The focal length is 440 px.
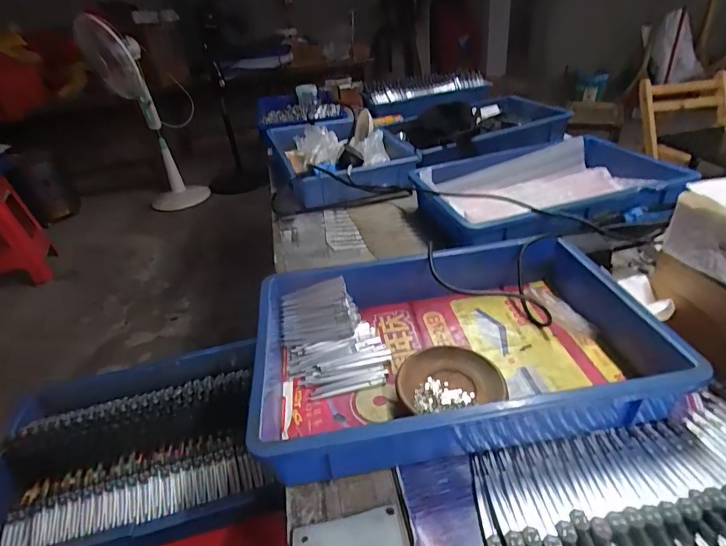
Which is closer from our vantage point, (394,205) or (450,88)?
(394,205)

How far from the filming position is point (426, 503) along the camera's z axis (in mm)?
399

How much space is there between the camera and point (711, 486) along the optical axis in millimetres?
380

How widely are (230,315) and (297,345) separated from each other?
3.822 feet

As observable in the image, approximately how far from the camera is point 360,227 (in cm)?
84.7

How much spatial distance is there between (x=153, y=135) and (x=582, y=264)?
2186 millimetres

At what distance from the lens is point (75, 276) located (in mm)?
1733

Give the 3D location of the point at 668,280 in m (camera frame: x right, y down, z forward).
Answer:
(0.365, 0.009, 0.523)

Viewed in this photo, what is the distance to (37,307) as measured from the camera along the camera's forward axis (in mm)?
1805

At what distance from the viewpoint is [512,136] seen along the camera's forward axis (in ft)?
3.473

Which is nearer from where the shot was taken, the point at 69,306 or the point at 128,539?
the point at 128,539

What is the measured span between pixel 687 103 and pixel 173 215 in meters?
2.360

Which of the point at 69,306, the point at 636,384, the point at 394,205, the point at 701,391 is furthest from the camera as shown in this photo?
the point at 69,306

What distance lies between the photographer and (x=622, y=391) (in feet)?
1.311

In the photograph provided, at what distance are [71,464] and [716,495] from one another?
30.84 inches

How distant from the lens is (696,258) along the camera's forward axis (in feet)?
1.571

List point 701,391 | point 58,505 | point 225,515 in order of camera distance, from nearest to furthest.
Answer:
point 701,391 < point 225,515 < point 58,505

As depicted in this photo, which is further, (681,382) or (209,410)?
(209,410)

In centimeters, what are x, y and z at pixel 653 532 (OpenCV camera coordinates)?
(23.4, 20.9, 35.3)

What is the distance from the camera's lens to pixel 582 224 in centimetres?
66.6

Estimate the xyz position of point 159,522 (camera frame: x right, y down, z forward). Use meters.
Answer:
(-0.234, 0.286, 0.502)

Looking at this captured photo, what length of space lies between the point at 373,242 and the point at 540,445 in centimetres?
47.8

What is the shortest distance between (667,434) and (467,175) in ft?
1.982
